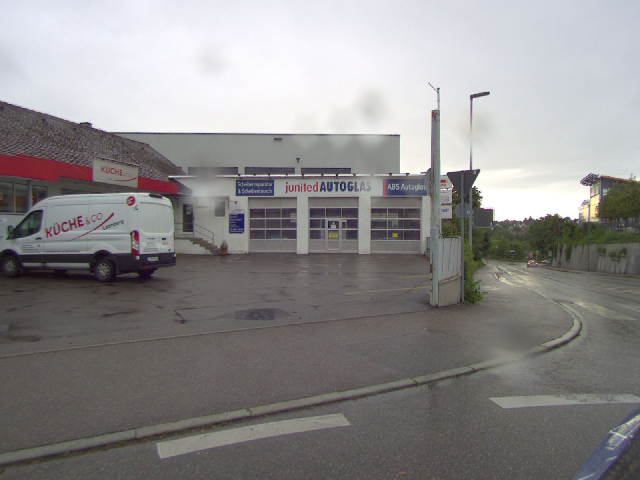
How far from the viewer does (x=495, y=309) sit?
9065mm

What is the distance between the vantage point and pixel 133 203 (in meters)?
10.7

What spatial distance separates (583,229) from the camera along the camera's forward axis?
65.9 m

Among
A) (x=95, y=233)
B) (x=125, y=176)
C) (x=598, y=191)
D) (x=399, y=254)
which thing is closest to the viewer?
(x=95, y=233)

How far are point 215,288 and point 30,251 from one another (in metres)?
6.07

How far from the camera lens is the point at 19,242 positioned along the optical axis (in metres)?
11.4

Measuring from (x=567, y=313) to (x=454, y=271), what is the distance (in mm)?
2649

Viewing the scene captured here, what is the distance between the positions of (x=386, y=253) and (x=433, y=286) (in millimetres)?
16387

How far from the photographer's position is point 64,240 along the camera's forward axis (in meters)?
11.0

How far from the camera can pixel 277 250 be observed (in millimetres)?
25333

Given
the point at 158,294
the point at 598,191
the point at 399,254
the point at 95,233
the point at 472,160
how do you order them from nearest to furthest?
1. the point at 158,294
2. the point at 95,233
3. the point at 472,160
4. the point at 399,254
5. the point at 598,191

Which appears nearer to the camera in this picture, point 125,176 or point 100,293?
point 100,293

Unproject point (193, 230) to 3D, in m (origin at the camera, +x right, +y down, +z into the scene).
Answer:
(-7.99, -0.57, 24.65)

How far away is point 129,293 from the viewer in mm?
9005

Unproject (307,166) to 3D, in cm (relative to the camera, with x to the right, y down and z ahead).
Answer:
(-126, -703, 3940)

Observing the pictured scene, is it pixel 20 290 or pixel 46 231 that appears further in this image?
pixel 46 231

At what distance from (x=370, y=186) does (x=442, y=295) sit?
54.6 feet

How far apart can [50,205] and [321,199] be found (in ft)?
52.8

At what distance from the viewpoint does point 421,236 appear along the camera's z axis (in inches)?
978

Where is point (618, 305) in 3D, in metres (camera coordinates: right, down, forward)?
(8.39, 1.77, 11.57)

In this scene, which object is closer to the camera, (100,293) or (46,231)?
(100,293)

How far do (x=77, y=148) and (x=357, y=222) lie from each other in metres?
16.2

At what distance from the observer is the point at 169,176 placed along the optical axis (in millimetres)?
25195
